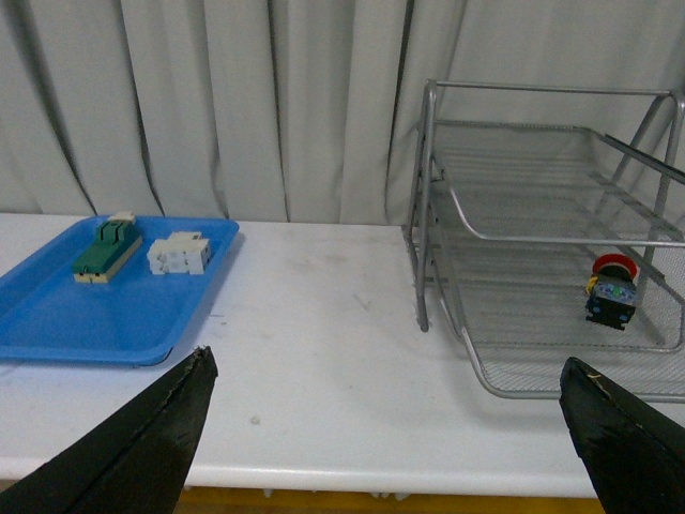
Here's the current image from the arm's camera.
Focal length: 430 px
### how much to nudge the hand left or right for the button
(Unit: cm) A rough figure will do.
The lateral move that lines the hand up with the button is 24 cm right.

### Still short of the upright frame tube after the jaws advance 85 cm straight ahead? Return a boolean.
false

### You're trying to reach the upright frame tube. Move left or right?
To grasp the upright frame tube, the jaws have to slide right.

